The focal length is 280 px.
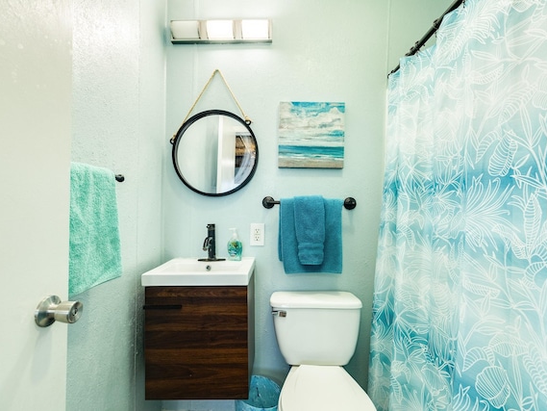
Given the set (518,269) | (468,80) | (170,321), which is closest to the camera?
(518,269)

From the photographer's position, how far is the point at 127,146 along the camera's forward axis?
1205mm

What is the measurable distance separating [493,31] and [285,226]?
1103 mm

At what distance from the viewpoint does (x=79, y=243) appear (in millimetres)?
782

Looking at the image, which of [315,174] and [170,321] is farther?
[315,174]

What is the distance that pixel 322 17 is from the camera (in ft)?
5.21

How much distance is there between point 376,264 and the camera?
59.2 inches

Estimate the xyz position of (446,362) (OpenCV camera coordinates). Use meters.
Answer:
(0.61, 0.55, 0.97)

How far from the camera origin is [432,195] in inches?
42.4

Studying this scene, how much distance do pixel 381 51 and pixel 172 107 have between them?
4.08ft

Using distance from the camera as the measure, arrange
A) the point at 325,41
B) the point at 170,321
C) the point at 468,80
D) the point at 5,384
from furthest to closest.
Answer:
the point at 325,41 > the point at 170,321 > the point at 468,80 > the point at 5,384

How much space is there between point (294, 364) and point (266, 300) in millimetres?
351

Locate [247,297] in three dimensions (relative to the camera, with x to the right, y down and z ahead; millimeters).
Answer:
(-115, 405, 1216)

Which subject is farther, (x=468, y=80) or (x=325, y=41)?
(x=325, y=41)

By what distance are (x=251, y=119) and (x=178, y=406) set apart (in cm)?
168

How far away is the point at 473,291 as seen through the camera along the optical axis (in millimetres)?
791

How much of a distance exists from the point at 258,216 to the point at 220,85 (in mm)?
788

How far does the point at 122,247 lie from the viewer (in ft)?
3.90

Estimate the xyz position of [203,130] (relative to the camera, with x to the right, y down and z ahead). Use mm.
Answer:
(-408, -435, 1604)

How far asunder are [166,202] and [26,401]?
118cm

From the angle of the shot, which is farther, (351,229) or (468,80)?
(351,229)

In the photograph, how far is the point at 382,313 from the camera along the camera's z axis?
1445 millimetres

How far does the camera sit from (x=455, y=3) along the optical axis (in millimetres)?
953
